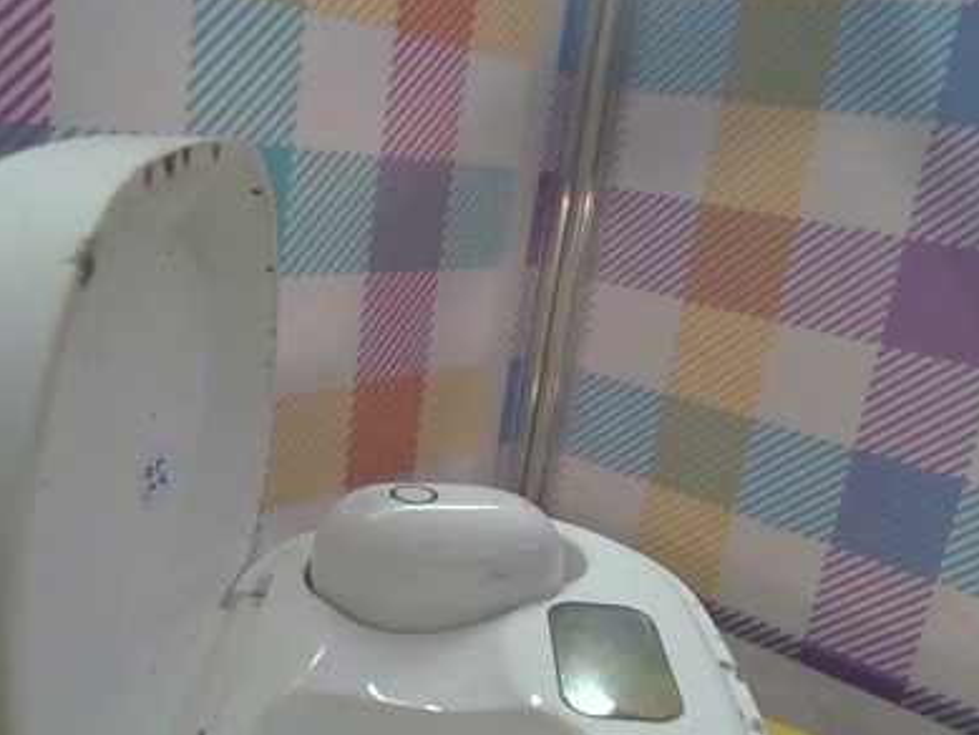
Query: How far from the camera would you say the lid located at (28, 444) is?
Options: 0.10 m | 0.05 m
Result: 0.05 m
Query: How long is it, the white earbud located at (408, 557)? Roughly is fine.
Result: 0.02 m
